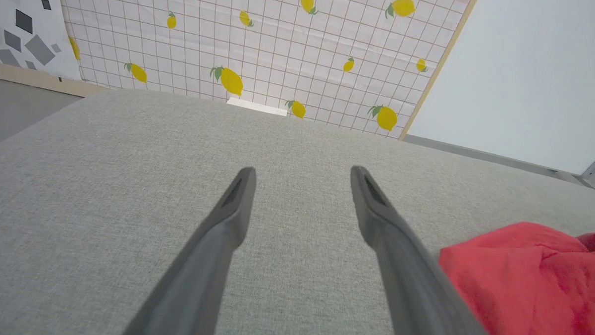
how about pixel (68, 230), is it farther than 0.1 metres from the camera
yep

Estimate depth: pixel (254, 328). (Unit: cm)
roughly 15.9 centimetres

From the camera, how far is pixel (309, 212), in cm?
roughly 24.3 centimetres

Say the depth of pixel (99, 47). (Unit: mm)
roughly 807 millimetres

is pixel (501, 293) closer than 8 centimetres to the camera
nope

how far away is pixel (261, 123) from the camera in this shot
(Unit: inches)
roughly 14.9 inches

